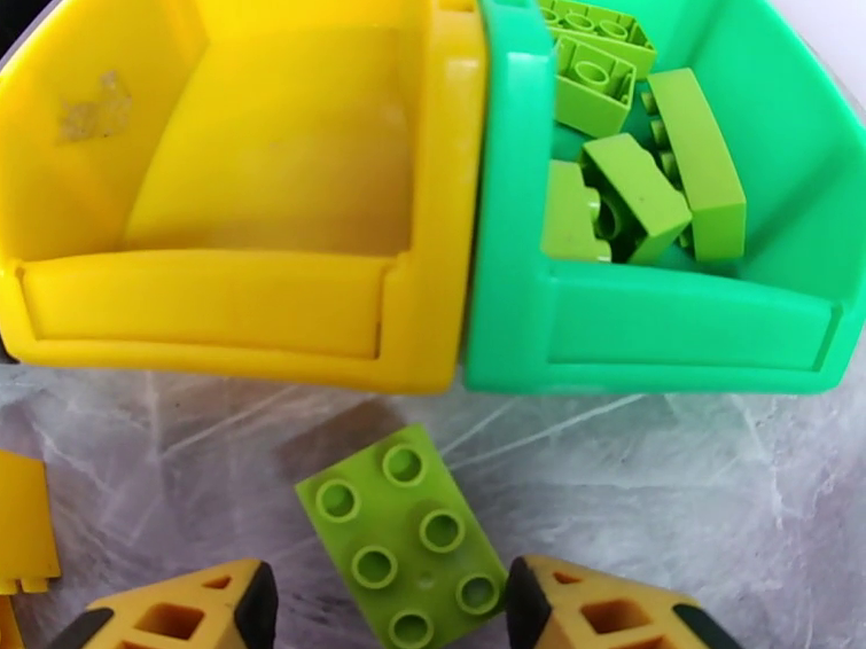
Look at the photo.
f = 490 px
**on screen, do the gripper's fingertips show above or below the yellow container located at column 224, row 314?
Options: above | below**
below

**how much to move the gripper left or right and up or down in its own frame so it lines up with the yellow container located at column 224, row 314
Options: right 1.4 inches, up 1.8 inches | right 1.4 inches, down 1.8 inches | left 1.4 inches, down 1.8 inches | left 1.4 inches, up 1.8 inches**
left 1.4 inches, up 1.8 inches

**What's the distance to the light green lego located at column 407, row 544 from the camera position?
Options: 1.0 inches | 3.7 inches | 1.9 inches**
3.7 inches

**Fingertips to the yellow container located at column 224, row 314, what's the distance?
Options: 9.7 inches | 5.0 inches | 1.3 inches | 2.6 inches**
2.6 inches

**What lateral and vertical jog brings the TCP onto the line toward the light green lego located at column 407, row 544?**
right 0.0 inches, up 0.1 inches

